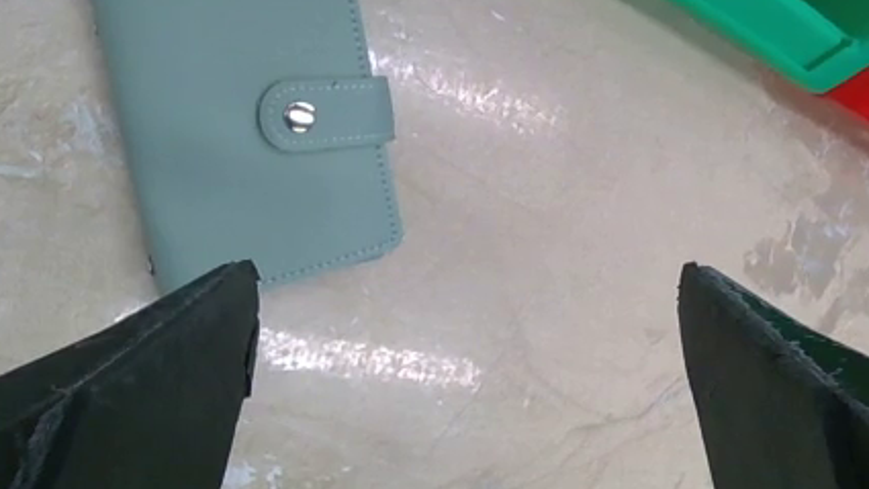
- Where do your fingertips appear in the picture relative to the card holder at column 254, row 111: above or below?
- below
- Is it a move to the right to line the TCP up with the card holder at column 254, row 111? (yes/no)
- no
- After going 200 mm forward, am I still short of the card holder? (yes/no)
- no
